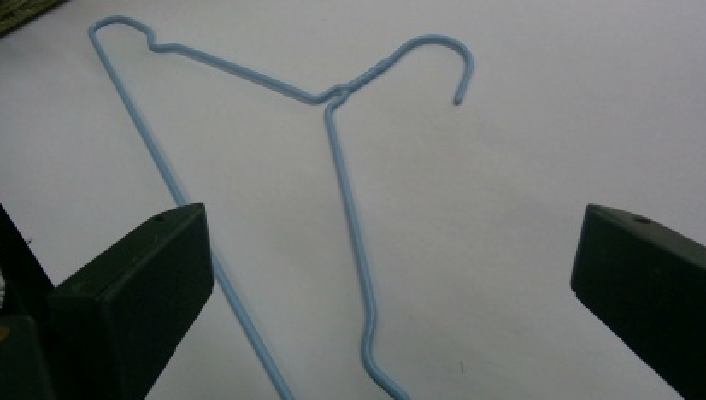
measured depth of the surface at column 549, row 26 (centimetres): 24
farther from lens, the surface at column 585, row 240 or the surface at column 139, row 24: surface at column 139, row 24
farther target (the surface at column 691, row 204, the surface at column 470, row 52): surface at column 470, row 52
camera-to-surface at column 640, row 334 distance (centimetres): 7
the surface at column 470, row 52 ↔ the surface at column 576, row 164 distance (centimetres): 10
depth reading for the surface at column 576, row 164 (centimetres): 19
